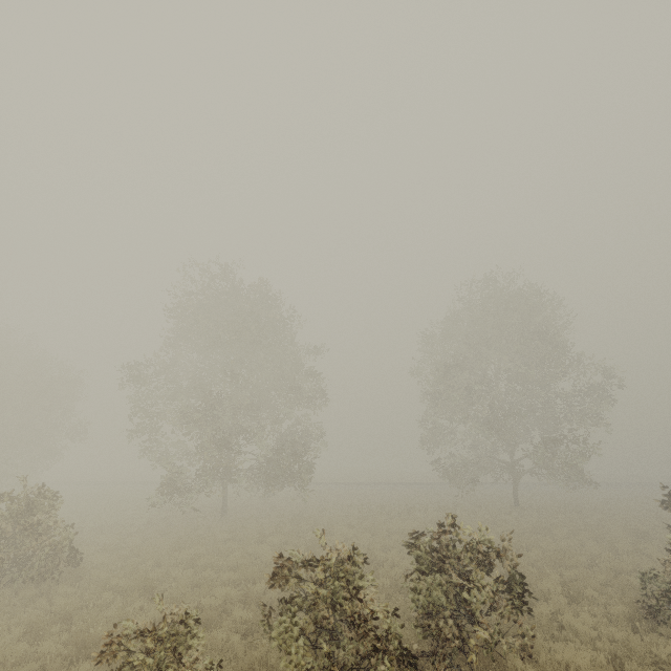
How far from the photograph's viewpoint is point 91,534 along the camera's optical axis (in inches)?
695

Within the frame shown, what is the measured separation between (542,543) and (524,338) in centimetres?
1295

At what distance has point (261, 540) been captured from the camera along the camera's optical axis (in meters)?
17.0

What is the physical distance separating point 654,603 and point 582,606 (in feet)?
6.72

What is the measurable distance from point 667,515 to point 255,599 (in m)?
29.8

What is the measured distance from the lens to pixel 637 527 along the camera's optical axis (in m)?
19.6

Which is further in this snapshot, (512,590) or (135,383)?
(135,383)

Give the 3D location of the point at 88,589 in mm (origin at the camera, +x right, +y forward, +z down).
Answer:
(-8320, 11305, 8567)

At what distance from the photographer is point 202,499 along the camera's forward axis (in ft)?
103

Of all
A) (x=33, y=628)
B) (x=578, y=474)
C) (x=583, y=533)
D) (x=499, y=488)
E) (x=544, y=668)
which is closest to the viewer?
(x=544, y=668)

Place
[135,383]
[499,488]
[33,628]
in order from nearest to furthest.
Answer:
1. [33,628]
2. [135,383]
3. [499,488]

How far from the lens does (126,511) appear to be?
77.7 feet

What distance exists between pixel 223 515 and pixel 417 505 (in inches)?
589

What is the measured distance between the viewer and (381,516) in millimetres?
22625

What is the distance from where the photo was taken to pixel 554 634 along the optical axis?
29.9 feet

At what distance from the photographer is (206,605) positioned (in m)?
9.78

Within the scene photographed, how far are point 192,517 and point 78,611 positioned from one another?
1309cm

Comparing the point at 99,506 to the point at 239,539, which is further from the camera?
the point at 99,506

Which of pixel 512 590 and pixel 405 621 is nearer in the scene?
pixel 512 590

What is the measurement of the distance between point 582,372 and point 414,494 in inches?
755
